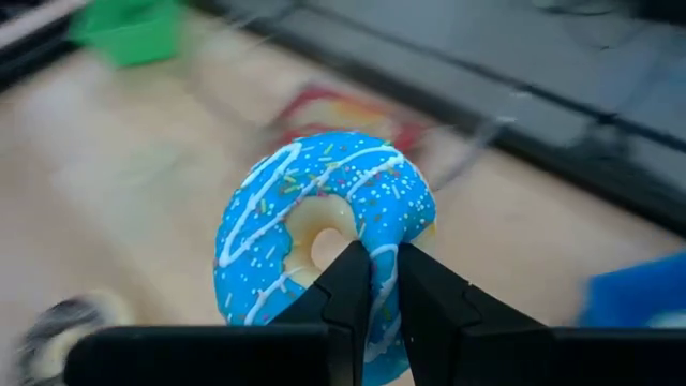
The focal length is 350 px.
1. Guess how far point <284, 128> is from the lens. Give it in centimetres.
35.5cm
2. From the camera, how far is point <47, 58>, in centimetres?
49.1cm
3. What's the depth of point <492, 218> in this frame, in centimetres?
30.0cm
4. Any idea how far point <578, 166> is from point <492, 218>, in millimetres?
92mm
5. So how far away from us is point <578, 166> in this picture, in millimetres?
306mm
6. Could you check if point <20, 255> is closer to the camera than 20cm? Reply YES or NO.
NO
